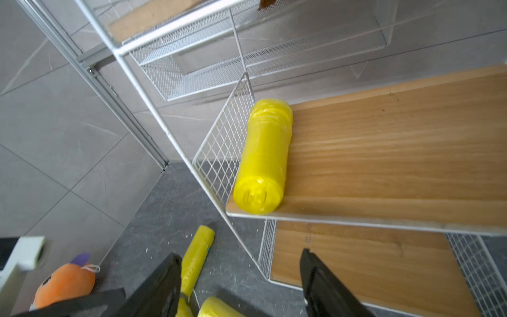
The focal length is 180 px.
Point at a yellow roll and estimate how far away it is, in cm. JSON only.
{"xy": [259, 186], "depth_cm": 15.4}
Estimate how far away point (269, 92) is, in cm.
44.9
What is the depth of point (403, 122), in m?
0.195
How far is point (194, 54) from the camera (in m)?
0.447
